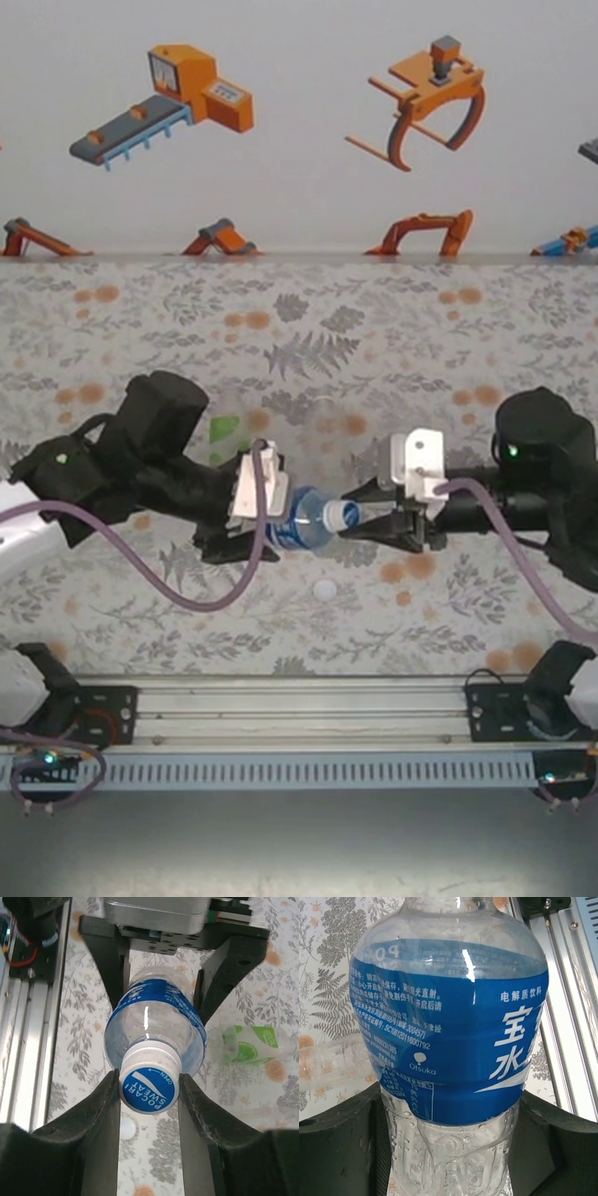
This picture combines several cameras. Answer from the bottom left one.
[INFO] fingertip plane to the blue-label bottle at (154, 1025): 1.1 inches.
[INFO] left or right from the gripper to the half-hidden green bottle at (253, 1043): Right.
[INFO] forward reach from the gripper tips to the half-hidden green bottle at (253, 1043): 8.5 inches.
